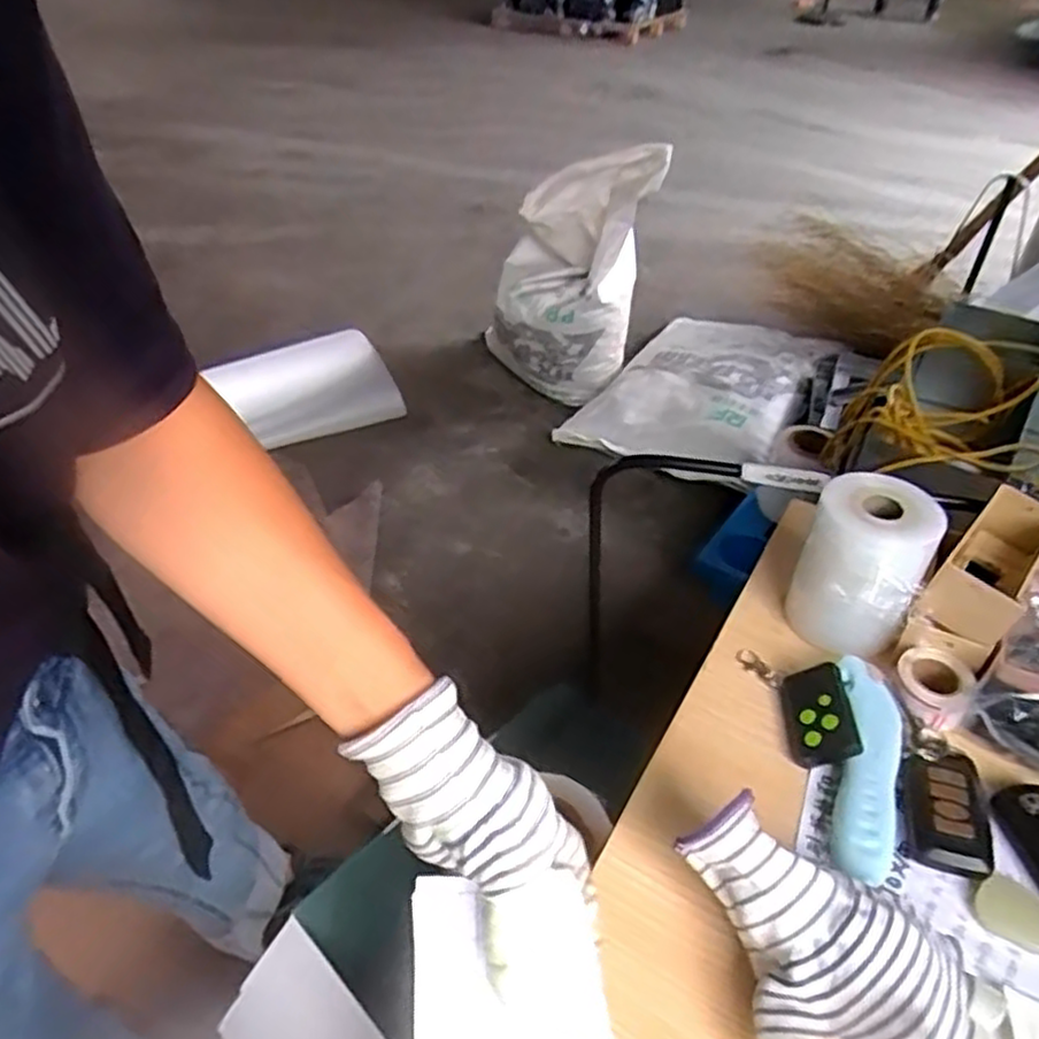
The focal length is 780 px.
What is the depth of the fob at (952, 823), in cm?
43.0
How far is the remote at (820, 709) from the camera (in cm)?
47.6
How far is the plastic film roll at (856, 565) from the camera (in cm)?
52.0
